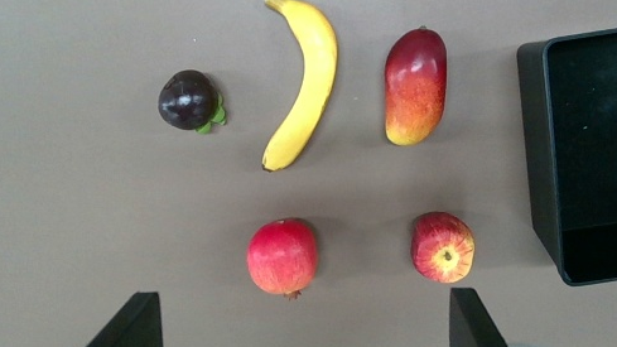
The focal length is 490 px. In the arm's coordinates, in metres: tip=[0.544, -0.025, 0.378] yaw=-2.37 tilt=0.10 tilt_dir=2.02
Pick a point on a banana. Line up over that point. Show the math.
Banana: at (312, 28)
Spot straight below the gripper: (341, 109)
Offset right in the image ≈ -0.027 m
Offset up in the image ≈ 0.088 m
Image right, in the arm's axes = (cos(yaw), sin(yaw)) = (cos(-2.37), sin(-2.37)) = (-0.717, -0.697)
Image up, in the arm's axes = (-sin(yaw), cos(yaw)) = (0.697, -0.717)
Move = offset right × image right + offset up × image up = -0.027 × (-0.717, -0.697) + 0.088 × (0.697, -0.717) = (0.081, -0.044) m
Target = tip + move = (0.544, -0.025) + (0.081, -0.044) = (0.625, -0.069) m
Distance to move = √(0.081² + (-0.044)²) = 0.092 m
Lined up before moving (within 0.02 m)? 0.092 ≥ 0.02, so no
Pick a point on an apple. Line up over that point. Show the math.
Apple: at (443, 244)
Spot straight below the gripper: (341, 109)
Offset right in the image ≈ 0.104 m
Offset up in the image ≈ -0.133 m
Image right, in the arm's axes = (cos(yaw), sin(yaw)) = (cos(-2.37), sin(-2.37)) = (-0.717, -0.697)
Image up, in the arm's axes = (-sin(yaw), cos(yaw)) = (0.697, -0.717)
Move = offset right × image right + offset up × image up = 0.104 × (-0.717, -0.697) + (-0.133) × (0.697, -0.717) = (-0.167, 0.023) m
Target = tip + move = (0.544, -0.025) + (-0.167, 0.023) = (0.377, -0.002) m
Distance to move = √((-0.167)² + 0.023²) = 0.169 m
Lined up before moving (within 0.02 m)? 0.169 ≥ 0.02, so no
